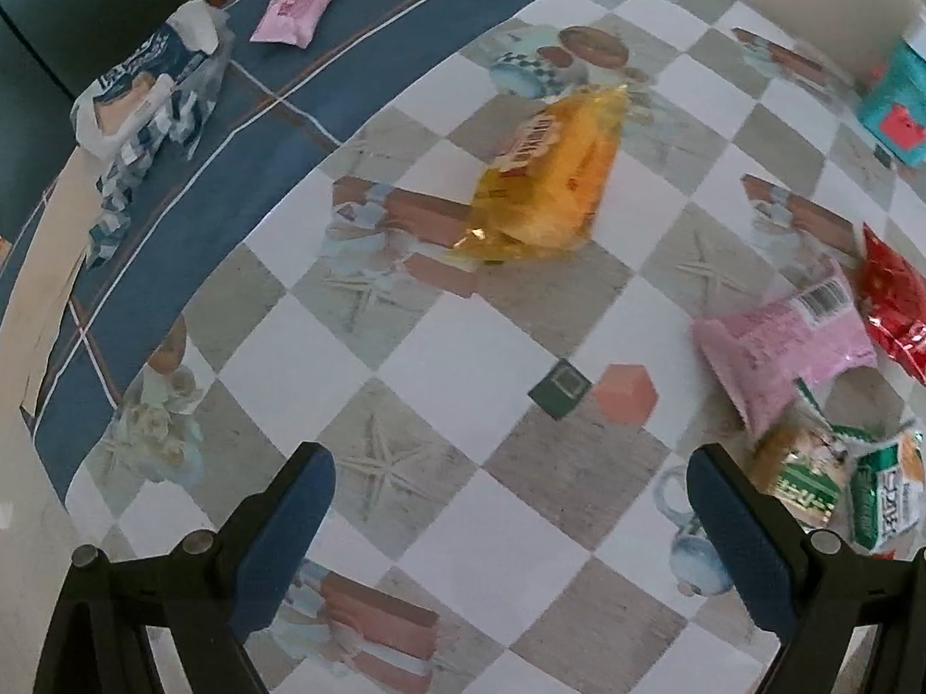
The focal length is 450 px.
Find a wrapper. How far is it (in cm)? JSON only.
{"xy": [536, 202], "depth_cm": 18.3}
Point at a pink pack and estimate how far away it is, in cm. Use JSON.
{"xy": [810, 336], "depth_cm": 17.9}
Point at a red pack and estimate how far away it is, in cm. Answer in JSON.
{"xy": [896, 299], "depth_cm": 18.9}
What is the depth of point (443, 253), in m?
0.224
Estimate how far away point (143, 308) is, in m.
0.212
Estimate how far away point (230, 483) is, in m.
0.188
